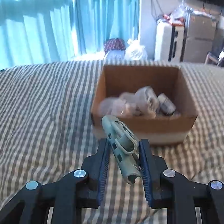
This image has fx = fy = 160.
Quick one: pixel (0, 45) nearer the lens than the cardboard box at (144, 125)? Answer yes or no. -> No
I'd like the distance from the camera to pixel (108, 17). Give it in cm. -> 194.9 centimetres
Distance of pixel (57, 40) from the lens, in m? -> 1.458 metres
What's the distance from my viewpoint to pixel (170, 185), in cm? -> 6.8 centimetres
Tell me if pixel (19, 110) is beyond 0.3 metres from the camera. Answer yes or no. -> Yes
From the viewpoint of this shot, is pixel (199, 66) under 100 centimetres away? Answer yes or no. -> Yes
